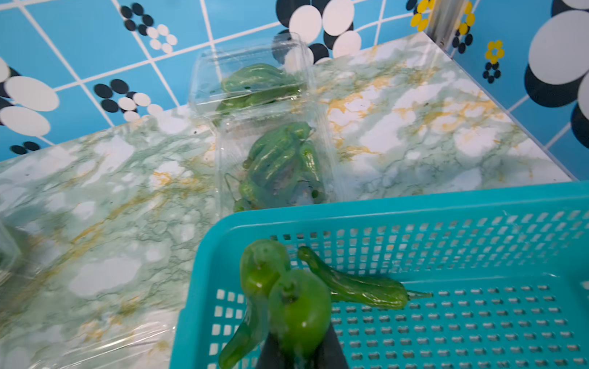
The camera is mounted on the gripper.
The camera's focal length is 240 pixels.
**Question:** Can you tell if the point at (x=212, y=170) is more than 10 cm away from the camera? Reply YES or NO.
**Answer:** YES.

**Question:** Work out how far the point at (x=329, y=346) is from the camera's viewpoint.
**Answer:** Approx. 7.3 cm.

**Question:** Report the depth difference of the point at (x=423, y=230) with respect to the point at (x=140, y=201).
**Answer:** Approx. -14.3 cm.

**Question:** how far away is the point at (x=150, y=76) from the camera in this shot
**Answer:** Approx. 40.5 cm.

